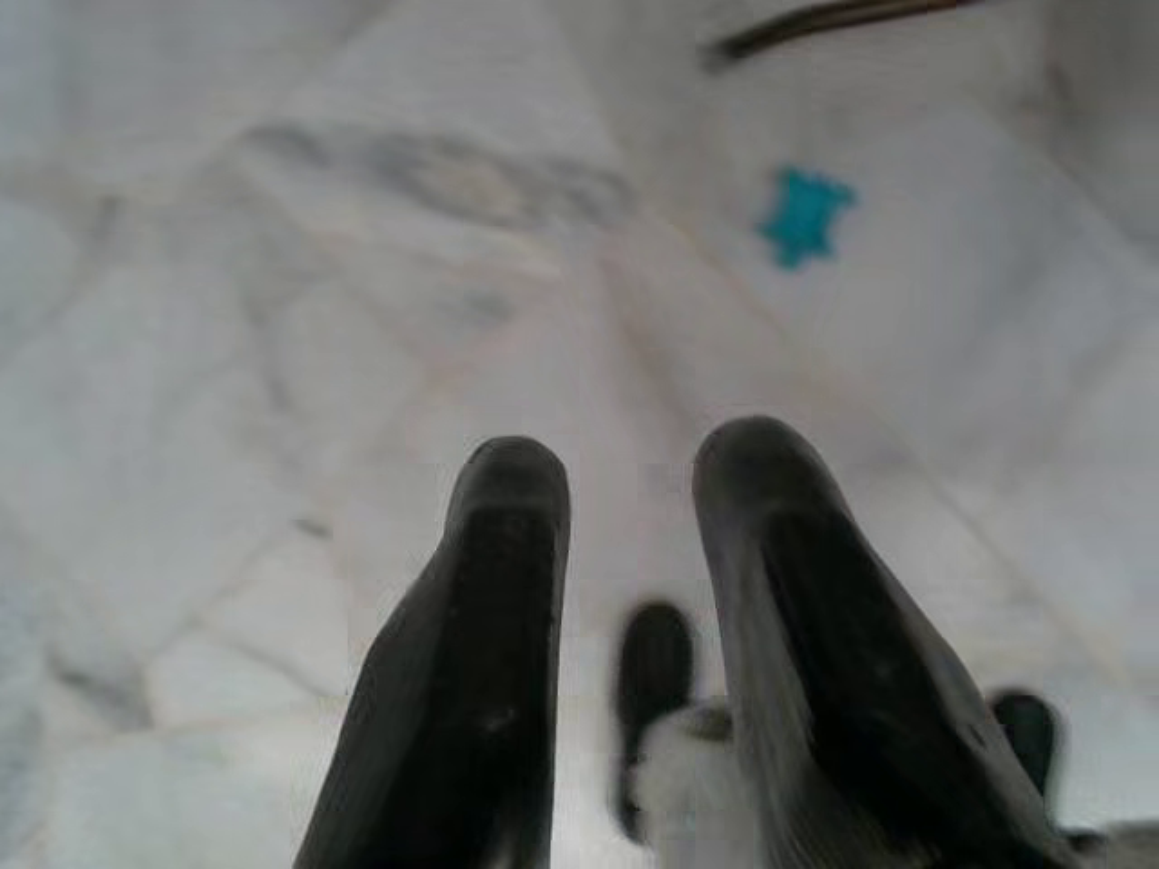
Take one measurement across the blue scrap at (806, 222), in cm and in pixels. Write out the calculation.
Physical size ≈ 6.5 cm
Edges: (770, 206), (833, 234)
Size in pixels = √((833 − 770)² + (234 − 206)²) = 69 px
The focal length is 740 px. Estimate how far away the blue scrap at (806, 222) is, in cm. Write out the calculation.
Distance from the camera = focal length × physical size ÷ size in pixels = 740 × 6.5 ÷ 69 = 69.7 cm
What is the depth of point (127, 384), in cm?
74.6
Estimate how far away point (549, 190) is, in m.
0.684
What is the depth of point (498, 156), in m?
0.700
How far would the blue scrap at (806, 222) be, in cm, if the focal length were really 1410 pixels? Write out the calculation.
Distance from the camera = focal length × physical size ÷ size in pixels = 1410 × 6.5 ÷ 69 = 132.8 cm
